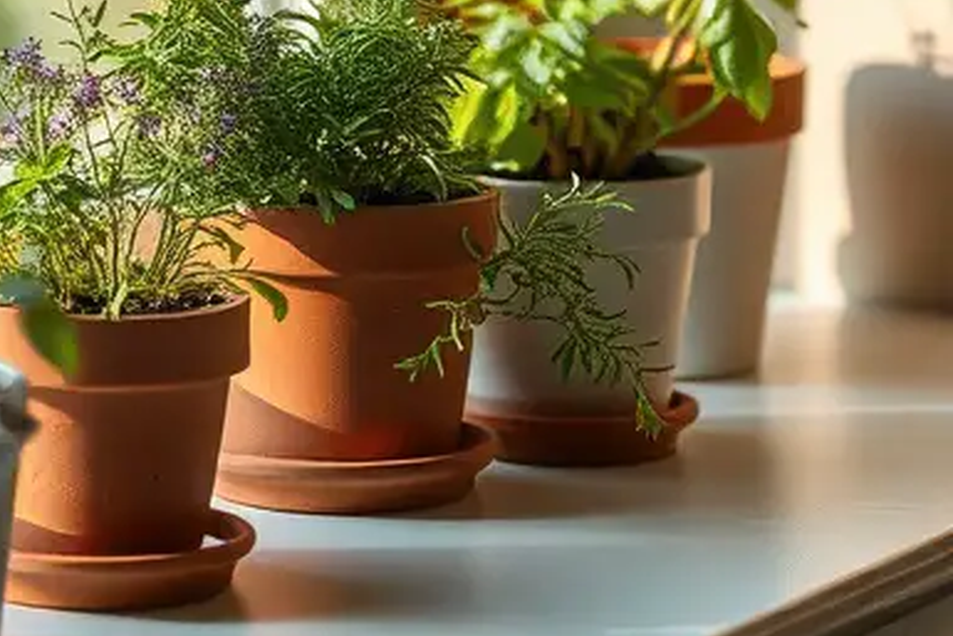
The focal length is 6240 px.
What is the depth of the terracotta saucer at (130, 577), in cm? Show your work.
Edge pixels: (7, 571), (252, 549)
Actual size ≈ 9.7 cm
Size in the image = sqrt((252 - 7)^2 + (571 - 549)^2) = 246 px
Distance = focal length * actual size / size in the image = 6240 * 9.7 / 246 = 246.0 cm
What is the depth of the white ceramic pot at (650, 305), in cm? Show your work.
Edge pixels: (665, 157), (663, 404)
Actual size ≈ 10.6 cm
Size in the image = sqrt((665 - 663)^2 + (404 - 157)^2) = 247 px
Distance = focal length * actual size / size in the image = 6240 * 10.6 / 247 = 267.8 cm
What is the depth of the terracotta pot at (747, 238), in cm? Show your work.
Edge pixels: (776, 58), (757, 372)
Actual size ≈ 14.2 cm
Size in the image = sqrt((776 - 757)^2 + (372 - 58)^2) = 315 px
Distance = focal length * actual size / size in the image = 6240 * 14.2 / 315 = 281.3 cm
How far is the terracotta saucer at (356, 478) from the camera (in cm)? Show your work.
Edge pixels: (215, 489), (495, 457)
Actual size ≈ 11.7 cm
Size in the image = sqrt((495 - 215)^2 + (489 - 457)^2) = 282 px
Distance = focal length * actual size / size in the image = 6240 * 11.7 / 282 = 258.9 cm
